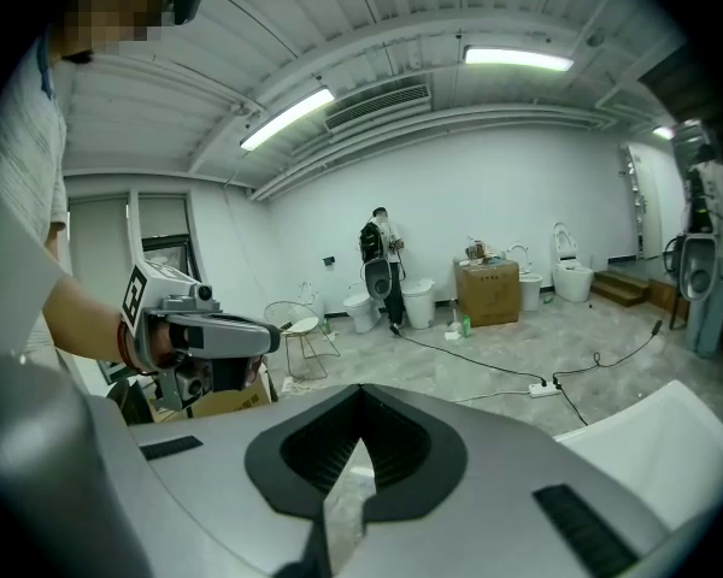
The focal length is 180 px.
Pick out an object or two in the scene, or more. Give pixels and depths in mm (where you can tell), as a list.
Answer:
- bottle [465,326]: 1610 mm
- wire chair [298,334]
- person [394,284]: 2185 mm

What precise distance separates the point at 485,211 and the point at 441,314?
1524mm

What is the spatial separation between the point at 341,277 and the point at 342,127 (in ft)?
7.064

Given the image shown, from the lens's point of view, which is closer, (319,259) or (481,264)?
(481,264)

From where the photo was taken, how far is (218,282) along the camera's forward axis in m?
2.152

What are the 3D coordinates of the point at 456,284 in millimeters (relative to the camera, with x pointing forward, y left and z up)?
(2392, -1332, 64)

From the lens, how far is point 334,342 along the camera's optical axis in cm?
224.0

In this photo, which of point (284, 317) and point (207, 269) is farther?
point (284, 317)

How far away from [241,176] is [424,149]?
2.809 meters

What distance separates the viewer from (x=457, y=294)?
7.791 feet

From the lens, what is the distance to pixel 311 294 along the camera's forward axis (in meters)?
2.900

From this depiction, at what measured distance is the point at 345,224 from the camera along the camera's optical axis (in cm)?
274.7

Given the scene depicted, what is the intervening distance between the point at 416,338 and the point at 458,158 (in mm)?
2435

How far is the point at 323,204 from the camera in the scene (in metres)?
2.782

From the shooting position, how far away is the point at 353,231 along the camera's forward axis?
2731mm

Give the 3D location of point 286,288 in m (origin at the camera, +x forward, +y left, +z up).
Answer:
(3.320, 1.431, 0.015)

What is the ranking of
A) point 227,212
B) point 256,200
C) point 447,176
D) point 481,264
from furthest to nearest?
point 256,200 > point 227,212 > point 447,176 > point 481,264

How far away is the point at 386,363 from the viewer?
158.0 centimetres
